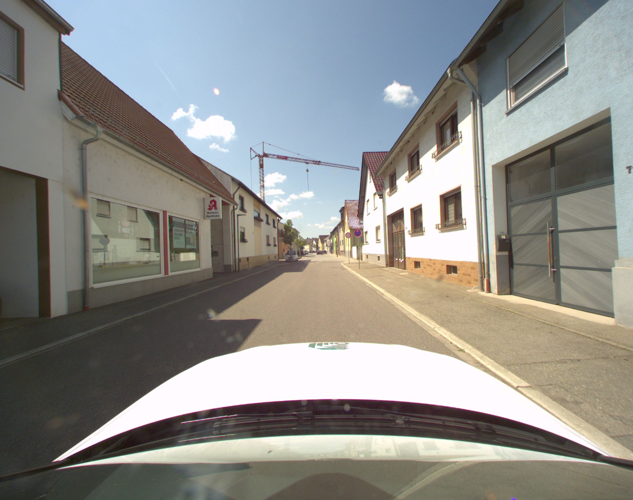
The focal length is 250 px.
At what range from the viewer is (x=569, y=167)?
6.73 metres

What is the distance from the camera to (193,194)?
1346cm

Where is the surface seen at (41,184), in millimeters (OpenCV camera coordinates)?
(-6802, -1597, 6408)

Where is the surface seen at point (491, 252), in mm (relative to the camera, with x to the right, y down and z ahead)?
(4969, 61, 6866)

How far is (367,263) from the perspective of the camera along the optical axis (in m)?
23.7

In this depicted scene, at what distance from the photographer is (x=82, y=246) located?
7.16 meters

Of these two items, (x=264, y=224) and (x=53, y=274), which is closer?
(x=53, y=274)

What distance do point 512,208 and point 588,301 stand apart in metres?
2.73

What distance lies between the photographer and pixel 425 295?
7.51m

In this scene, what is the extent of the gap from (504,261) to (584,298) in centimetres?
208

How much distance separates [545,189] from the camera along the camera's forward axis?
22.3 feet

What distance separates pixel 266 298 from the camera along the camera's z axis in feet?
26.5

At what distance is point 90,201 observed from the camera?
7485 millimetres

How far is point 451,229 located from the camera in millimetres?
8991

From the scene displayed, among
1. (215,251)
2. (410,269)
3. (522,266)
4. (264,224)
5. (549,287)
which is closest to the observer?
(549,287)

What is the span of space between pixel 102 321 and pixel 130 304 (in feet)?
5.62

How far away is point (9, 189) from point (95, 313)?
3.62 metres

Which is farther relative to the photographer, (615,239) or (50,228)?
(50,228)

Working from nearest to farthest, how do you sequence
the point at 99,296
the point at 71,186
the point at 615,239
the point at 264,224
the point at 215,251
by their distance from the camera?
the point at 615,239 → the point at 71,186 → the point at 99,296 → the point at 215,251 → the point at 264,224

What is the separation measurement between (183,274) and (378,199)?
48.3ft

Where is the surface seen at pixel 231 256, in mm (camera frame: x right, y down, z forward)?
(-6331, 465, 18890)

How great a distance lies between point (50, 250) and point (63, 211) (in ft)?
3.42

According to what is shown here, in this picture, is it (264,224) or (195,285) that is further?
(264,224)
